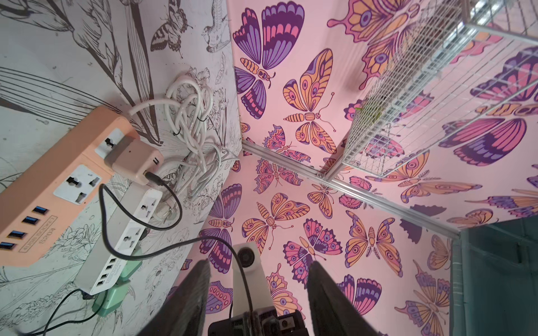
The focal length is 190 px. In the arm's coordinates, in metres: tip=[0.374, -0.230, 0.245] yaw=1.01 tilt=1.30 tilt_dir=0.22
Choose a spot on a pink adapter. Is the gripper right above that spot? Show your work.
Pink adapter: at (133, 158)
Where the gripper would land: left of the image
Error right in the image: about 0.036 m
Error up in the image: about -0.092 m
Image right, in the arm's axes = (cos(yaw), sin(yaw)) = (cos(1.01), sin(1.01)) = (0.532, 0.847)
Image up, in the arm's axes = (-sin(yaw), cos(yaw)) = (-0.847, 0.532)
Move = error right * image right + error up * image up = 0.036 * (0.532, 0.847) + (-0.092) * (-0.847, 0.532) = (0.097, -0.018) m
New position = tip + move = (0.374, -0.230) + (0.097, -0.018) = (0.471, -0.248) m
Length of the move = sqrt(0.097^2 + (-0.018)^2) = 0.099 m
Lined up (within 0.02 m)? 0.099 >= 0.02, so no
